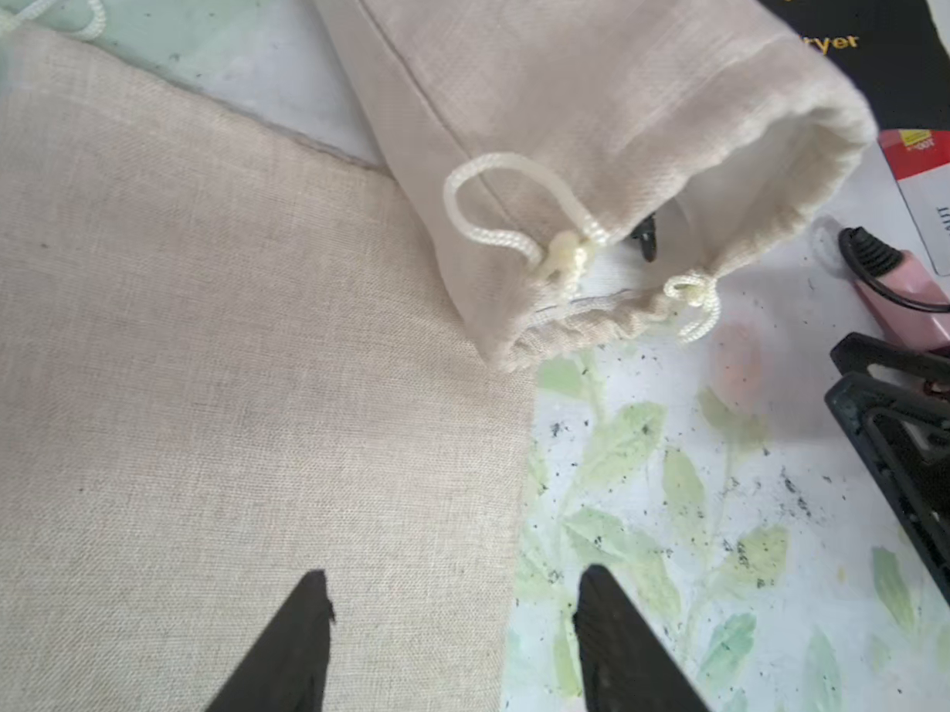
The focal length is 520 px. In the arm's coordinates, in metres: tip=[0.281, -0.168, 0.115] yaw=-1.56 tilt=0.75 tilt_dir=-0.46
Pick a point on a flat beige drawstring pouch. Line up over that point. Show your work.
Flat beige drawstring pouch: at (137, 419)
Spot straight below the gripper: (351, 507)
Gap right in the picture: about -0.070 m
Gap up in the picture: about 0.030 m
Picture right, in the arm's axes = (cos(yaw), sin(yaw)) = (cos(-1.56), sin(-1.56)) = (0.011, -1.000)
Picture up, in the arm's axes = (-sin(yaw), cos(yaw)) = (1.000, 0.011)
Move = gap right * picture right + gap up * picture up = -0.070 * (0.011, -1.000) + 0.030 * (1.000, 0.011) = (0.029, 0.070) m
New position = tip + move = (0.281, -0.168) + (0.029, 0.070) = (0.310, -0.098) m
Length of the move = sqrt(0.029^2 + 0.070^2) = 0.076 m
Lined up before moving (within 0.02 m)? 0.076 >= 0.02, so no
